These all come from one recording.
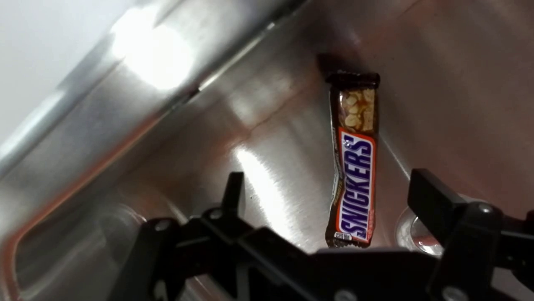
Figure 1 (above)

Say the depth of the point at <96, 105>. 112 mm
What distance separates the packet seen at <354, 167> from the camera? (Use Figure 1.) 210 mm
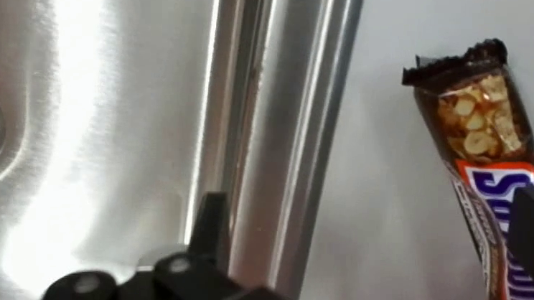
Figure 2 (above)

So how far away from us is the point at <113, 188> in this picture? 354 mm
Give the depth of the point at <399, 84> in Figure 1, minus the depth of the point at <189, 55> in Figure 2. -105 mm
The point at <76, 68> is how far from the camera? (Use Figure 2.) 332 mm
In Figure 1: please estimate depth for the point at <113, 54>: 104 mm
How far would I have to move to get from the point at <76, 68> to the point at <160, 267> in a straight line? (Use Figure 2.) 249 mm
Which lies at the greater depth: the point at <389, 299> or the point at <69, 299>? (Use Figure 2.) The point at <389, 299>
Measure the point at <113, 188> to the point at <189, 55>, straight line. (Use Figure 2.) 107 mm
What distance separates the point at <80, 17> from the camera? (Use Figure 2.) 322 mm
